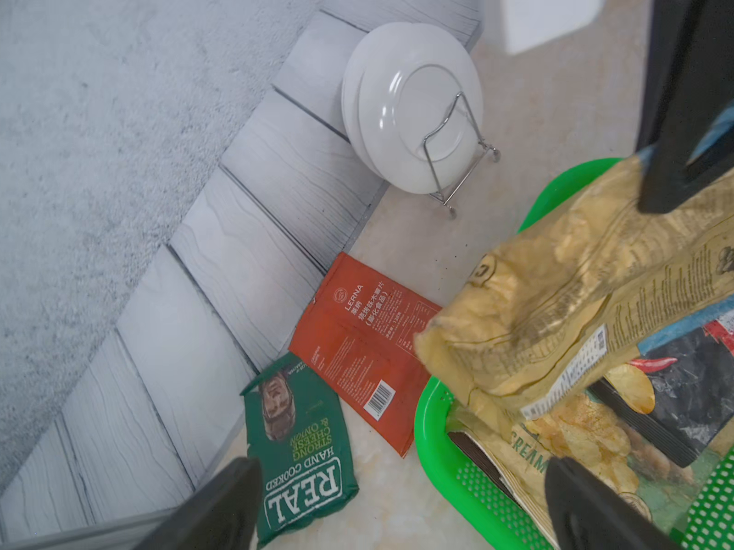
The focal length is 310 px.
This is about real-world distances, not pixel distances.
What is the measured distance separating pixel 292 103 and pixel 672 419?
0.550 meters

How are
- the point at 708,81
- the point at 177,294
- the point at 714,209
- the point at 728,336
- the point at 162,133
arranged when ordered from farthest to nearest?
1. the point at 177,294
2. the point at 162,133
3. the point at 728,336
4. the point at 714,209
5. the point at 708,81

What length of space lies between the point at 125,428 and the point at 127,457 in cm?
4.8

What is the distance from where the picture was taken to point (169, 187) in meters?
0.419

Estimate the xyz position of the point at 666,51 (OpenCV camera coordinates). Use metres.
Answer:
(0.103, -0.072, 0.100)

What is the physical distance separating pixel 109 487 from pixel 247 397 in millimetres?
204

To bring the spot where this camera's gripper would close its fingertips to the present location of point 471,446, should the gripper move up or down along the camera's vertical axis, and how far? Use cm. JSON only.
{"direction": "down", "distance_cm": 10.9}

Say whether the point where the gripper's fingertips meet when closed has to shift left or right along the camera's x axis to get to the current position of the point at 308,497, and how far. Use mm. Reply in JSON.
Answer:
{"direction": "left", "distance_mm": 89}

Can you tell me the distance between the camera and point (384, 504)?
15.48 inches

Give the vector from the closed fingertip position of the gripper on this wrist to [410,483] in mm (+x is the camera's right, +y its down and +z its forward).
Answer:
(50, 200, 294)

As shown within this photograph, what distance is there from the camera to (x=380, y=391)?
44.7 centimetres

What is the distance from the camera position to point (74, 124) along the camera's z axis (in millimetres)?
348

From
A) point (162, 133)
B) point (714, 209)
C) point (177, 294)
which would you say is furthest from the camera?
point (177, 294)

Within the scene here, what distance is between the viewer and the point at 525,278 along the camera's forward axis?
142 mm

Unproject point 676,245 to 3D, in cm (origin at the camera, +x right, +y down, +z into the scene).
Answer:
(14.4, -1.3, 13.1)

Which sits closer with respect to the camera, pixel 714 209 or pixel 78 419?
pixel 714 209

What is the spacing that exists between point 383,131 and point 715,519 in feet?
1.554

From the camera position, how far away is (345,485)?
1.367ft

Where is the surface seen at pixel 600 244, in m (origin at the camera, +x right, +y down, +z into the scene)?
(0.105, -0.013, 0.130)

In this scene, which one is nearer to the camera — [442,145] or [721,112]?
[721,112]

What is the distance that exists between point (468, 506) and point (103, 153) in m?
0.511

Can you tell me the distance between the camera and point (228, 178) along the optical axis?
0.443 metres

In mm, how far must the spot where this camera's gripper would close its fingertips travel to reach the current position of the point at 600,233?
126

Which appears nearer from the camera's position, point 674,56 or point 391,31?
point 674,56

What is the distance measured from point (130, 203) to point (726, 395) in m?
0.613

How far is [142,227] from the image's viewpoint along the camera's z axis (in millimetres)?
413

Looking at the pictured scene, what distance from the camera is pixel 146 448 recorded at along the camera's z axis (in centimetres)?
48.1
